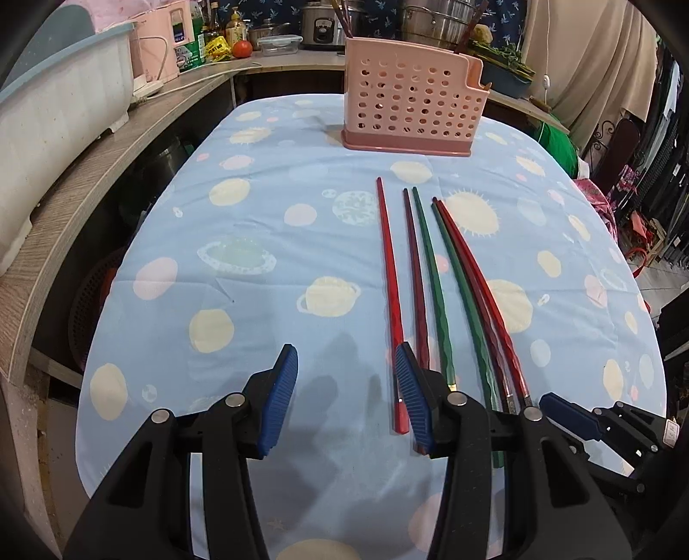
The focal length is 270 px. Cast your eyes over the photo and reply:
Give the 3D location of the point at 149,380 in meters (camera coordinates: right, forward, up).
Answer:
(-0.141, 0.142, -0.072)

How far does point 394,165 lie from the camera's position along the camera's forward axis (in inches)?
11.36

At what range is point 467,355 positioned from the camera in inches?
6.62

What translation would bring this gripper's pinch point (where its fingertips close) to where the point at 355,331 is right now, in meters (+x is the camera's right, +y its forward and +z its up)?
(0.007, 0.046, 0.000)

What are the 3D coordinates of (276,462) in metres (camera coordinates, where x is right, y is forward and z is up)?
(-0.041, 0.125, -0.107)

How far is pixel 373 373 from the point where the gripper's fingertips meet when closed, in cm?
4.3

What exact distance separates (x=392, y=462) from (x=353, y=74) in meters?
0.35

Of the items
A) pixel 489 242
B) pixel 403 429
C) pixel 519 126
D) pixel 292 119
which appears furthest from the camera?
pixel 519 126

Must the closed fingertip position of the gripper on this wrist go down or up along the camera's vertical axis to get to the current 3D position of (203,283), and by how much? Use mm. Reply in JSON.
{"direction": "up", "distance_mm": 32}

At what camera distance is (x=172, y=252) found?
0.20 metres

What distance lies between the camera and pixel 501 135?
405mm

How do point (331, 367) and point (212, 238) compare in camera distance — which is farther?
point (212, 238)

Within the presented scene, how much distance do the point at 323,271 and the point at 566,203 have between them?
39.1 cm

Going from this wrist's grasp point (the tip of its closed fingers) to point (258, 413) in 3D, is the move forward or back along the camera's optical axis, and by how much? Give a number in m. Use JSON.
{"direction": "back", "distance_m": 0.058}

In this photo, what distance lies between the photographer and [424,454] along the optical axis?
131 millimetres

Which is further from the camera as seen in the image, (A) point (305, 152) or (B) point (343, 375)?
(A) point (305, 152)

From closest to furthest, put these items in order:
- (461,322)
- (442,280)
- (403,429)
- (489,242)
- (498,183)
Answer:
(403,429), (461,322), (442,280), (489,242), (498,183)

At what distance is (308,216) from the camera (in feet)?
0.77

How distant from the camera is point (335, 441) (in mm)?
135

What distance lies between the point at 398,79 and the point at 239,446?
0.33 m

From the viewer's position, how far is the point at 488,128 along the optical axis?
16.33 inches

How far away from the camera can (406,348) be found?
11.4 centimetres

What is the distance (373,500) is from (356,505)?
0.01m

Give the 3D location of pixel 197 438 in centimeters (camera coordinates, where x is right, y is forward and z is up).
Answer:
(-4.6, 6.2, -4.9)

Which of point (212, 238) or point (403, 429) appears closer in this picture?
point (403, 429)

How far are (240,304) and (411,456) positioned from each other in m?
0.15

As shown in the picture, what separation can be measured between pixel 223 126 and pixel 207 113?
28.6 centimetres
